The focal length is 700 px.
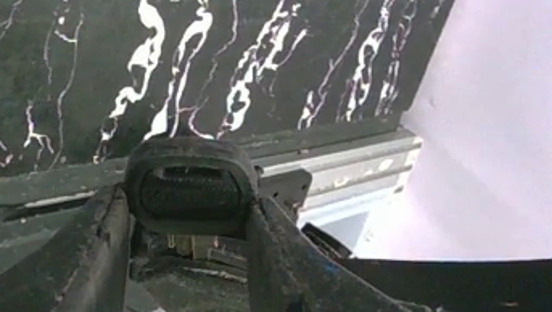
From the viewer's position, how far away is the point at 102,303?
0.12 meters

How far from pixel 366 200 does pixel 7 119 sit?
0.47 meters

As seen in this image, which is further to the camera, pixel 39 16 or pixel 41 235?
pixel 41 235

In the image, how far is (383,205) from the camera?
83.0 cm

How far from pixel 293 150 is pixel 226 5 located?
7.68 inches

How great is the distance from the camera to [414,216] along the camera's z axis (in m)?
0.82

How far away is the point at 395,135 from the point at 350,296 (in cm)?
69.2

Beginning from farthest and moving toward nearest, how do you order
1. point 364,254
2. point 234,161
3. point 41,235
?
point 364,254, point 41,235, point 234,161

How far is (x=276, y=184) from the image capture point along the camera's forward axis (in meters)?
0.63

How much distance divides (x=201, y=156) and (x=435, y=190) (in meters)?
0.69

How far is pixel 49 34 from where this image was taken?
385 mm

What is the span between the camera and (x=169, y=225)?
5.53 inches

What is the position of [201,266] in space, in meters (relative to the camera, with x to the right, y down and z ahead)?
(-0.017, 0.025, 0.160)

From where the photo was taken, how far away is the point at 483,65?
2.395ft

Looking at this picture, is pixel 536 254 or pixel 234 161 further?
pixel 536 254

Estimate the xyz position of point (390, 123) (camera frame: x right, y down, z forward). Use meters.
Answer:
(0.118, -0.035, 0.750)

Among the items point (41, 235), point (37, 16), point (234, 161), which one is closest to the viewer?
point (234, 161)

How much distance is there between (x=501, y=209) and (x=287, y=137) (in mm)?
267

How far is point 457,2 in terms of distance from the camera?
0.72 m

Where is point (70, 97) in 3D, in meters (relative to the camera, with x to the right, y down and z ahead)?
(-0.128, -0.036, 0.419)

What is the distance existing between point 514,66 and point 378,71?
0.466 feet

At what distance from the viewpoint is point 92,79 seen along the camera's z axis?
0.42m
